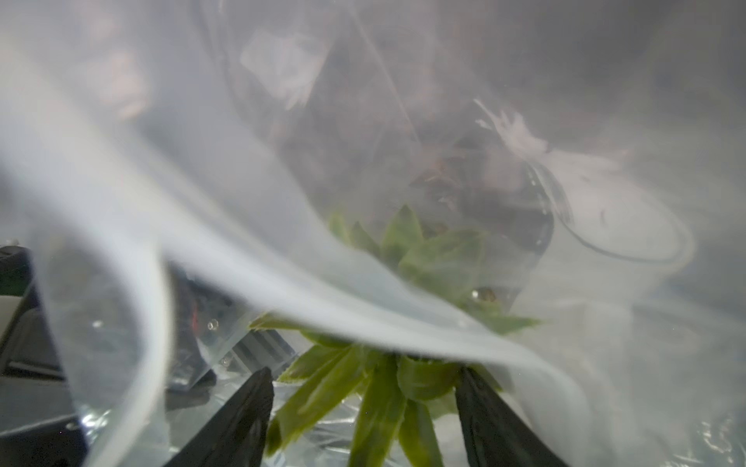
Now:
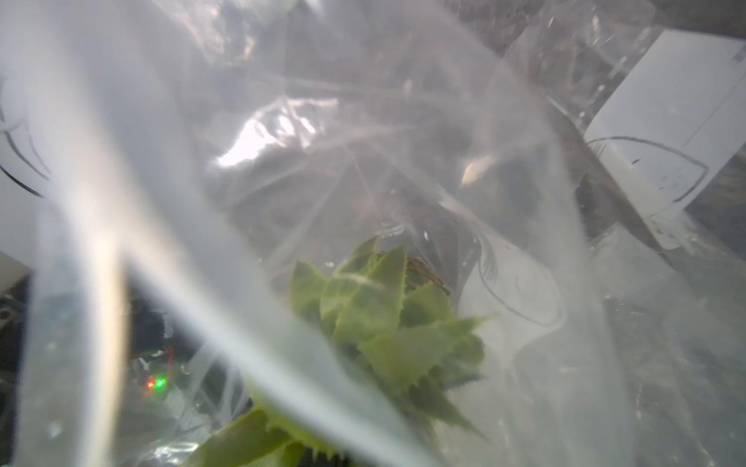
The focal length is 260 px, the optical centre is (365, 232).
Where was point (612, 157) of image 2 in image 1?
out of view
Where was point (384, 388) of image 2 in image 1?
moved
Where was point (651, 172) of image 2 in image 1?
out of view
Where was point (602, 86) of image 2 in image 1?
out of view
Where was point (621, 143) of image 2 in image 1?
out of view
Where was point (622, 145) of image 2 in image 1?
out of view
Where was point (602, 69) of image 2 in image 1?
out of view
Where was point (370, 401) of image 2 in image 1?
moved
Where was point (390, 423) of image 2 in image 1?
moved
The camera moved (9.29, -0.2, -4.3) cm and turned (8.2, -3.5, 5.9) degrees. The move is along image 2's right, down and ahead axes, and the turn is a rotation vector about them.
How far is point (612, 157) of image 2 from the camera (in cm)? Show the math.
Same point in image 1: out of view, so can't triangulate
Depth ≈ 18.7 cm
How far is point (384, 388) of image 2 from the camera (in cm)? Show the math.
Same point in image 1: it moved, so can't triangulate
Depth ≈ 7.7 cm
